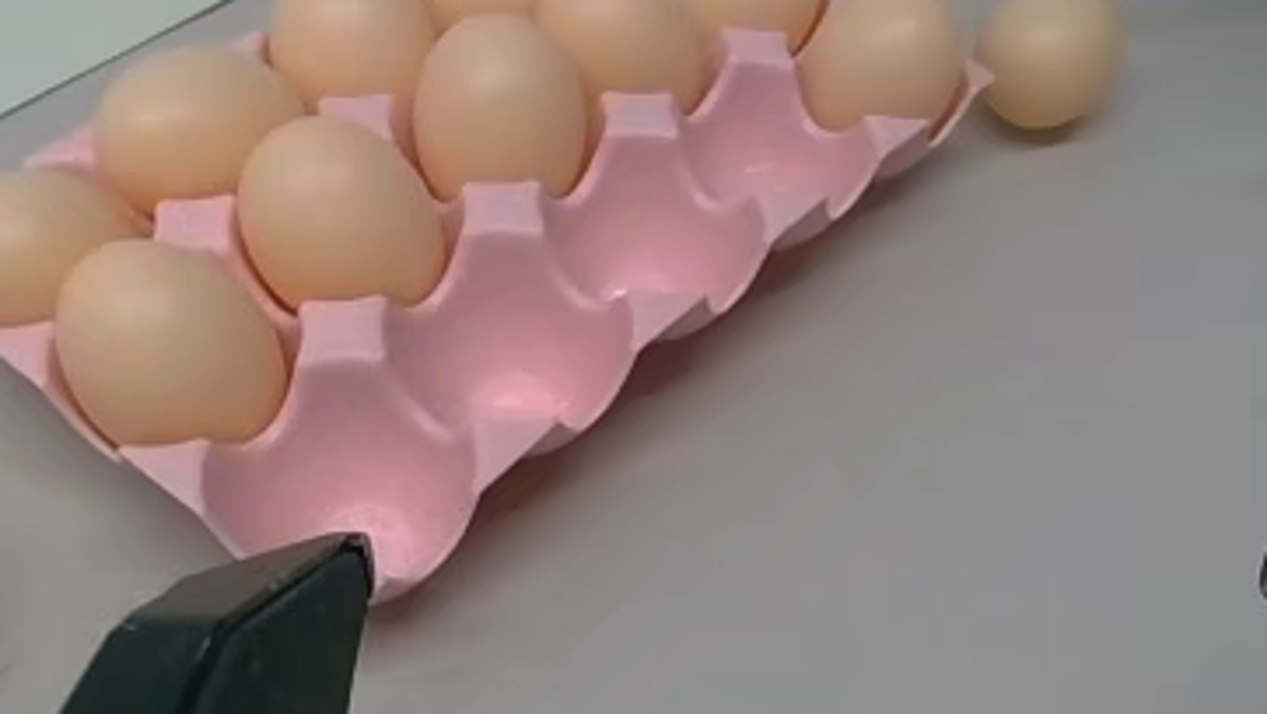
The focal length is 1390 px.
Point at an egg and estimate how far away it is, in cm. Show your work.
Position in the image: (173, 358)
Opposite edges: (57, 343), (278, 343)
Size in pixels = 278 − 57 = 221 px
Real size ≈ 3.8 cm
Depth = focal length × real size ÷ size in pixels = 1390 × 3.8 ÷ 221 = 23.9 cm
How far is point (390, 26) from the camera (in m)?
0.308
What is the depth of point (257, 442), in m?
0.252
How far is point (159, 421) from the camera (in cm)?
24.8
